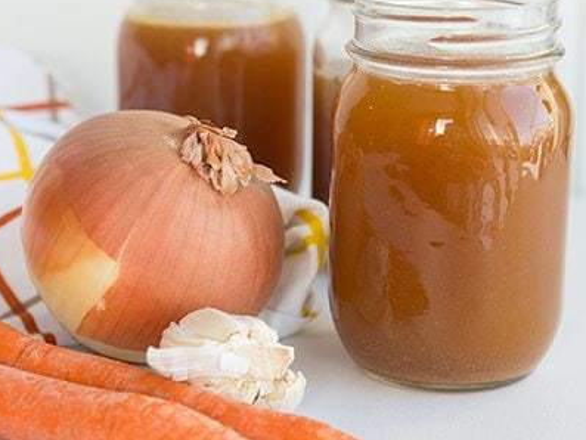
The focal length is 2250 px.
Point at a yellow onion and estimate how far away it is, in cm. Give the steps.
Position in the image: (148, 229)
Edge pixels: (24, 253), (275, 203)
Apparent span = √((275 − 24)² + (253 − 203)²) = 256 px
Physical span ≈ 8.5 cm
Depth = focal length × physical span / apparent span = 2250 × 8.5 / 256 = 74.7 cm
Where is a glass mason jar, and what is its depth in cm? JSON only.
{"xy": [449, 183], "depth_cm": 72.6}
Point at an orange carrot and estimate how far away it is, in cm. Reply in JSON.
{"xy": [59, 358], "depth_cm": 74.6}
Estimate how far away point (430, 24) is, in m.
0.735
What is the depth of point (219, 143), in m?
0.752
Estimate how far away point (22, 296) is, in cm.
83.7
